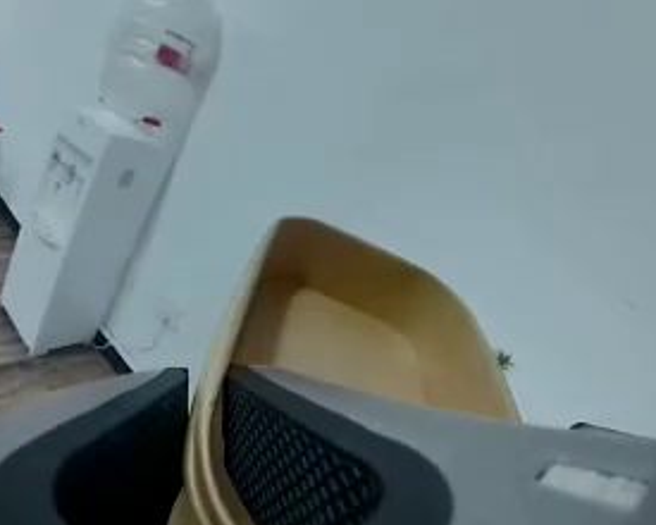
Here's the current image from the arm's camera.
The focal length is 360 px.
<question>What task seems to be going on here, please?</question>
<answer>The gripper seems to be holding a yellowish-tan container by its edge, perhaps to move it.</answer>
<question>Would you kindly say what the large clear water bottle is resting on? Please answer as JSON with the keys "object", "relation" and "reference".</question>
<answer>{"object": "water bottle", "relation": "on", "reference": "white water dispenser"}</answer>
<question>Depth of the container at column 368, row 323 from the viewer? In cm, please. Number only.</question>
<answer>20.2</answer>
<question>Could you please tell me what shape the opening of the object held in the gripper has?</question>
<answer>It is roughly rectangular with rounded corners.</answer>
